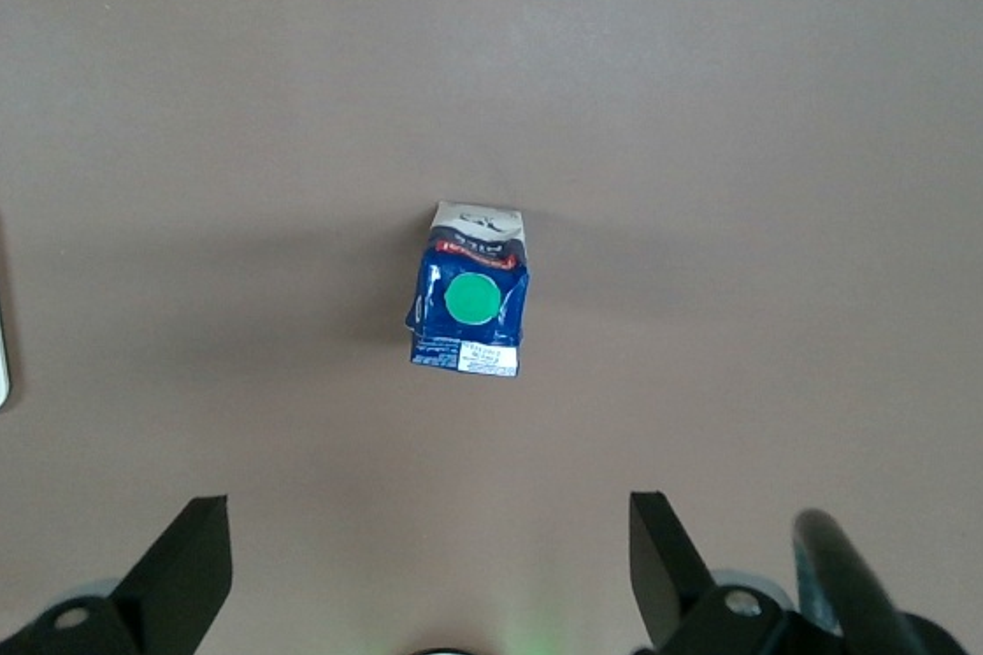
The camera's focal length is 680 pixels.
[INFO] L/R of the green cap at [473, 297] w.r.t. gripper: right
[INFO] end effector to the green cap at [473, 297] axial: 26 cm
